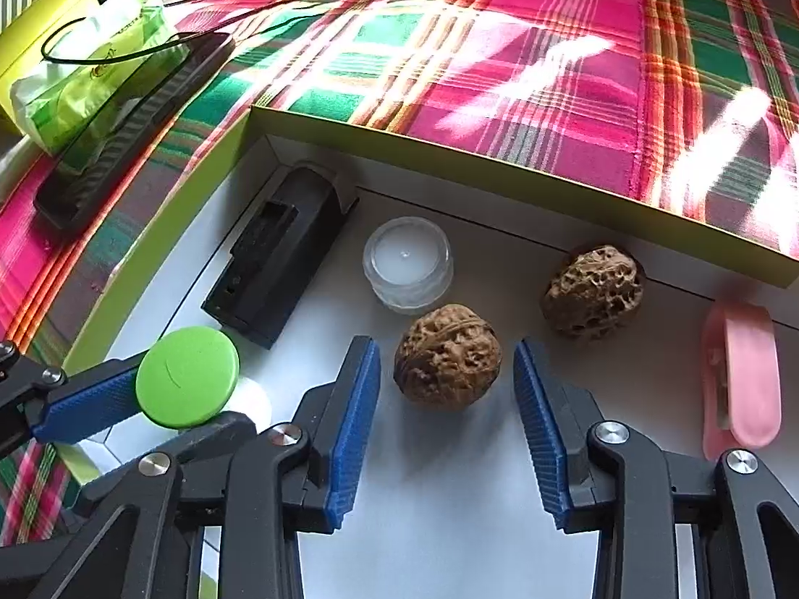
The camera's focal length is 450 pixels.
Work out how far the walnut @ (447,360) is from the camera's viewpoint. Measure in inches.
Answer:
4.3 inches
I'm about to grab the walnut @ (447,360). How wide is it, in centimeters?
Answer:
2.7 centimeters
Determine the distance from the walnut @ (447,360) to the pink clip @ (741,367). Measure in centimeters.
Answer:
8.1 centimeters
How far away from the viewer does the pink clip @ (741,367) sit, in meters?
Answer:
0.097 meters
